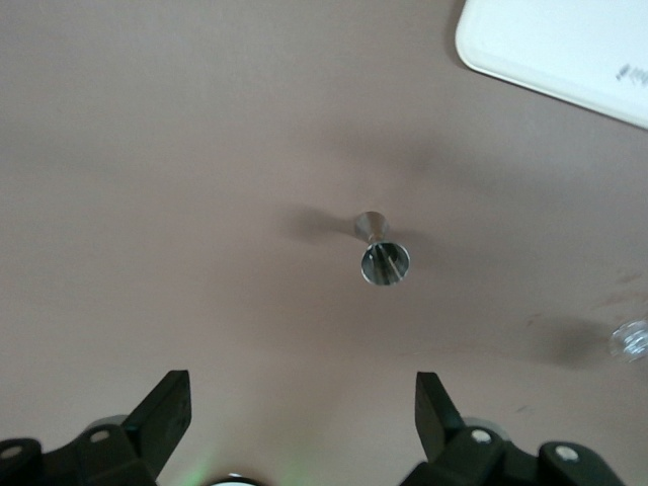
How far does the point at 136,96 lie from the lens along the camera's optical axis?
422 mm

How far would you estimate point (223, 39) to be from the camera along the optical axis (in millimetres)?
405

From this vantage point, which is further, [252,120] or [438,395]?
[252,120]

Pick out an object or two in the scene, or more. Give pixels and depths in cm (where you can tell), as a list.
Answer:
- jigger [383,254]: 38.4 cm
- glass [630,342]

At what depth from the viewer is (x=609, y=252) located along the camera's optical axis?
50.9cm

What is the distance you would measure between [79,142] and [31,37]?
0.106 metres

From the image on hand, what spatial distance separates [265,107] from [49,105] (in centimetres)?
23.5

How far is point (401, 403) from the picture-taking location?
0.593m

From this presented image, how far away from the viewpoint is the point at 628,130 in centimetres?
45.1

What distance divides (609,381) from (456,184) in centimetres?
40.6

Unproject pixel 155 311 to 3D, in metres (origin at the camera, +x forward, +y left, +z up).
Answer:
(0.522, 0.229, -0.085)

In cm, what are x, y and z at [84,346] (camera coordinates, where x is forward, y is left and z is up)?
(53.9, 33.6, -13.8)

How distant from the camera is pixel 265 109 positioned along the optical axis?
432mm

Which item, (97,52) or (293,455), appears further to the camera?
(293,455)

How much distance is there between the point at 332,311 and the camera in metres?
0.530

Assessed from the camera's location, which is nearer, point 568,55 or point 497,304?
point 568,55

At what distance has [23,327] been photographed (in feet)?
1.721

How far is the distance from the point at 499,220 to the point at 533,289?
0.116 meters
